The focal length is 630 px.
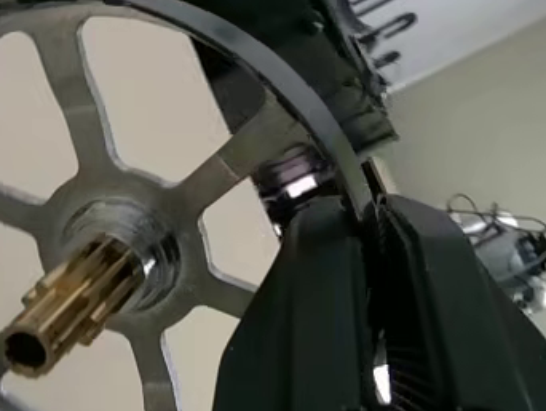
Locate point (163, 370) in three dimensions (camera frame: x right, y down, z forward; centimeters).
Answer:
(-1.9, 2.9, 11.4)

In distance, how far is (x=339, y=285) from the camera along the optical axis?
71 millimetres

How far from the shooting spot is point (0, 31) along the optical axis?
0.10 metres

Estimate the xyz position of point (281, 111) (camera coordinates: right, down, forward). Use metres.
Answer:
(0.001, -0.013, 0.088)

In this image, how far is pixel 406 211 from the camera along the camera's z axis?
0.08m

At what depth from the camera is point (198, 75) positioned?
645 millimetres

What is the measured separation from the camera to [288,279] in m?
0.07

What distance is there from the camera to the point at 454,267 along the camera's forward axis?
7.1 centimetres

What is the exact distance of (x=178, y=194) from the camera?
0.10 metres

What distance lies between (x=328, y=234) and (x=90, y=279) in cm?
3.9

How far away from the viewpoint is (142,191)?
0.334 feet

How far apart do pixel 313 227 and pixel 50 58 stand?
5.2 centimetres

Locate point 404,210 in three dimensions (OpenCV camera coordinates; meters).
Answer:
(0.017, 0.001, 0.083)

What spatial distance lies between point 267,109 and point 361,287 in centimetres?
3.1

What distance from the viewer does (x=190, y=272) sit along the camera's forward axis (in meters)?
0.10
